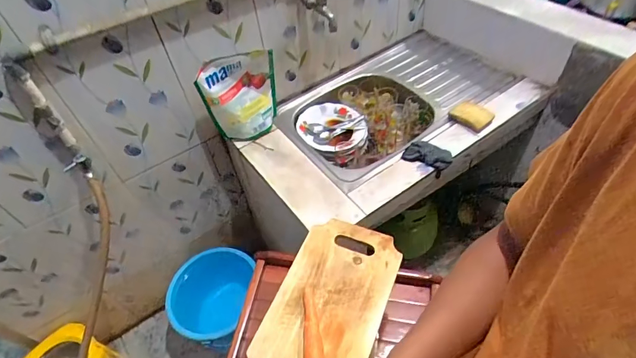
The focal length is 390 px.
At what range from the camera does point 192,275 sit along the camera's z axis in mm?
1270

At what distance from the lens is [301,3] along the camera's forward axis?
3.235 ft

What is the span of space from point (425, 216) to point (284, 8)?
83.9cm

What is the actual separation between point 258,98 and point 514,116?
71.9cm

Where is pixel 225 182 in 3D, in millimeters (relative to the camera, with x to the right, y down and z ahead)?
(-297, 11, 1264)

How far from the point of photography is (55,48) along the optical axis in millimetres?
758

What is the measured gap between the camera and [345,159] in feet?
3.748

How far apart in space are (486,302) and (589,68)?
0.928 m

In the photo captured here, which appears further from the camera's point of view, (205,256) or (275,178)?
(205,256)

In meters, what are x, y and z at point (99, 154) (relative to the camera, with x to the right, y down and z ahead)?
(-0.538, -0.061, 0.968)

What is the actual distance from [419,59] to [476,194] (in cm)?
52.6

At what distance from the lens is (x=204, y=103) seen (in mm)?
999

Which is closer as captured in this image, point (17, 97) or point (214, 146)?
point (17, 97)

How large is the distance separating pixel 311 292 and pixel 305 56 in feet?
2.590

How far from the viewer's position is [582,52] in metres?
1.037

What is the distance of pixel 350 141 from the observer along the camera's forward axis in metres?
1.171

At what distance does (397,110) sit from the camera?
1221 mm

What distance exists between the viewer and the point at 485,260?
425 mm

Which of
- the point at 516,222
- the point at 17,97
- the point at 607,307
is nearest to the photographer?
the point at 607,307

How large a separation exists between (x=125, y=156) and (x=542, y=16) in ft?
3.854

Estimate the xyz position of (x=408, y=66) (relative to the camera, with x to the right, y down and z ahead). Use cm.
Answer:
(30.9, -38.6, 134.9)

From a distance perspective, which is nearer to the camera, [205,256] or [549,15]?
[549,15]

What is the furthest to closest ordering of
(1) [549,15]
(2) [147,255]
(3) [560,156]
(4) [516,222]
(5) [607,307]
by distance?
(2) [147,255] → (1) [549,15] → (4) [516,222] → (3) [560,156] → (5) [607,307]
